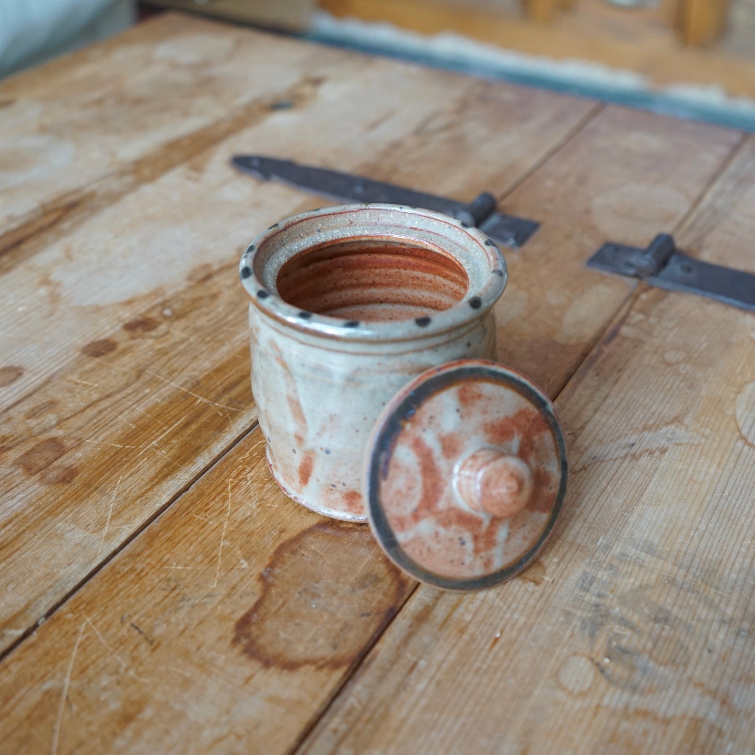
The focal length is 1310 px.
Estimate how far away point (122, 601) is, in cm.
47.8
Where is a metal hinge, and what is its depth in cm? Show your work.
Position in the image: (390, 195)
Opposite edges: (234, 159), (535, 230)
Size in the image = √((535 - 234)² + (230 - 159)²) = 309 px
Real size ≈ 16.9 cm
Depth = focal length × real size / size in the image = 1310 × 16.9 / 309 = 71.6 cm
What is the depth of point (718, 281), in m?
0.65
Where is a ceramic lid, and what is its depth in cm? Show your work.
Position in the image: (465, 475)
Opposite edges: (444, 588), (488, 361)
Size in the image = √((488 - 444)² + (588 - 361)²) = 231 px
Real size ≈ 8.1 cm
Depth = focal length × real size / size in the image = 1310 × 8.1 / 231 = 45.9 cm
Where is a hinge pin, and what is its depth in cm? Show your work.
Position in the image: (655, 255)
Opposite edges: (639, 276), (671, 235)
Size in the image = √((671 - 639)² + (276 - 235)²) = 52 px
Real size ≈ 2.6 cm
Depth = focal length × real size / size in the image = 1310 × 2.6 / 52 = 65.5 cm
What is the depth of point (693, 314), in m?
0.63
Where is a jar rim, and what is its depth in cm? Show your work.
Position in the image: (380, 224)
Opposite edges: (239, 265), (507, 269)
Size in the image = √((507 - 239)² + (269 - 265)²) = 268 px
Real size ≈ 10.1 cm
Depth = focal length × real size / size in the image = 1310 × 10.1 / 268 = 49.4 cm
